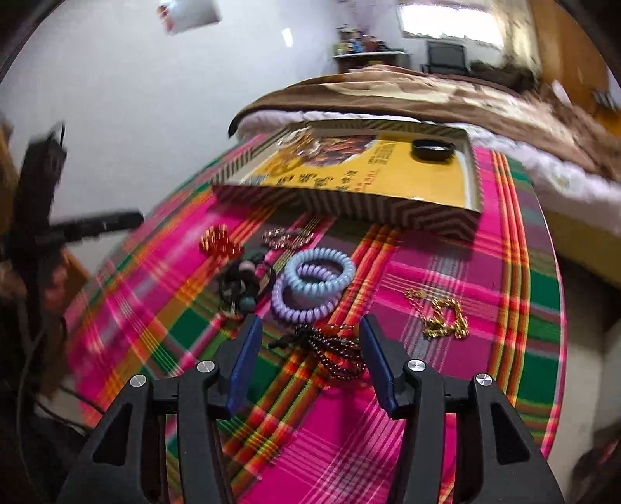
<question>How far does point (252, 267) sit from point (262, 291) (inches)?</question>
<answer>1.0</answer>
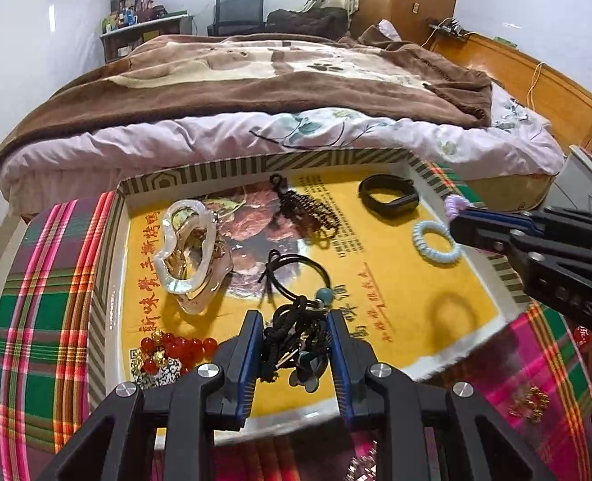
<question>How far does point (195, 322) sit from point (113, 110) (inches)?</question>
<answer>23.4</answer>
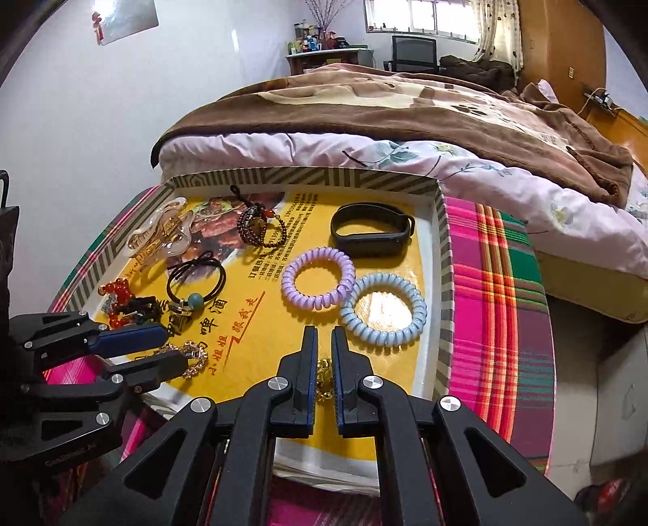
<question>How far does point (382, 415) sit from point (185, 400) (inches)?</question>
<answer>5.2</answer>
